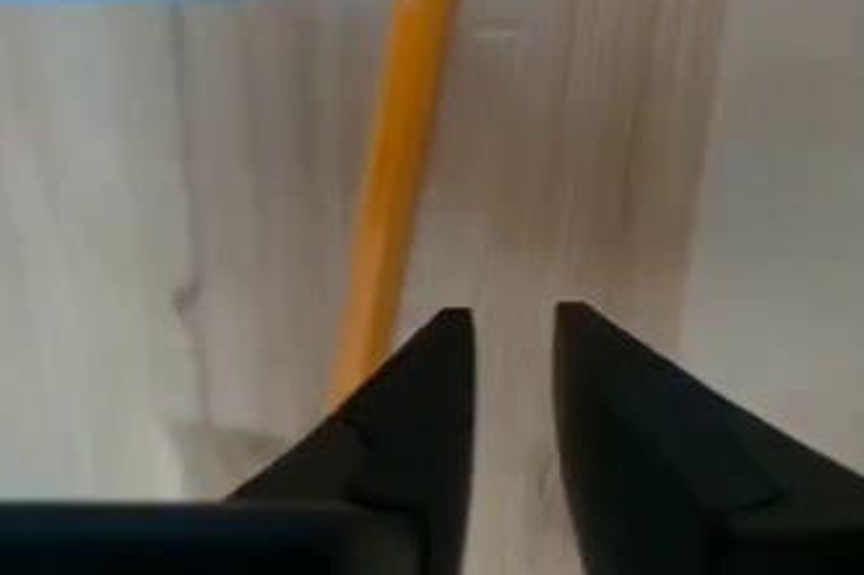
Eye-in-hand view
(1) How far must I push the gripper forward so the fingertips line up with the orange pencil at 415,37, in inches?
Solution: Roughly 0.8 inches
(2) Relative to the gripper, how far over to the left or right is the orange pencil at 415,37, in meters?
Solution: 0.014 meters left
